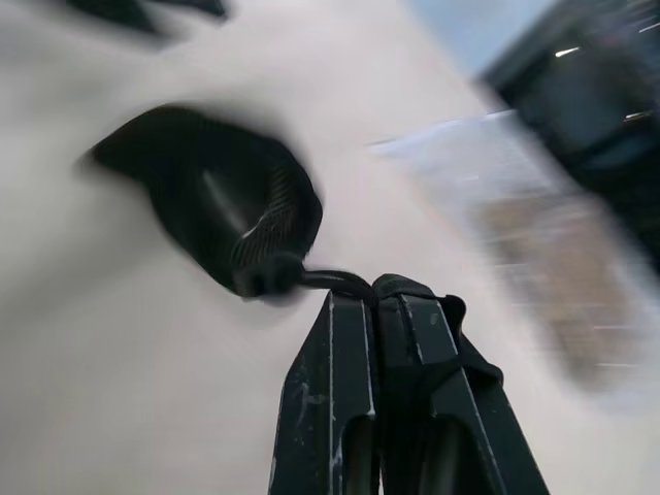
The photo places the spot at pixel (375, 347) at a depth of 2.8 inches.
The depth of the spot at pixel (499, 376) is 2.6 inches.
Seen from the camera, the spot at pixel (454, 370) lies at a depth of 2.5 inches.
